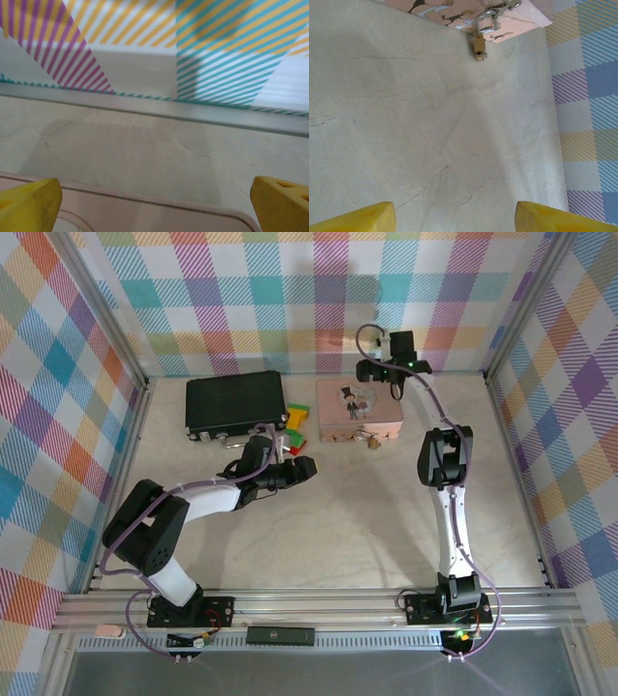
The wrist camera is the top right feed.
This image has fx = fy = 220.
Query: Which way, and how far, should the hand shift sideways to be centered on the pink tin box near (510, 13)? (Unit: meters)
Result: Something like 0.063 meters to the right.
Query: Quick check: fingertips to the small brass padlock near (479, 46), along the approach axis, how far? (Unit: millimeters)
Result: 223 millimeters more.
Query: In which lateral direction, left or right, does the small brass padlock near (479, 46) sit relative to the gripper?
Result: Hmm, right.
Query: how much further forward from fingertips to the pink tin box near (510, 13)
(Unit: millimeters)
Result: Close to 198 millimeters.
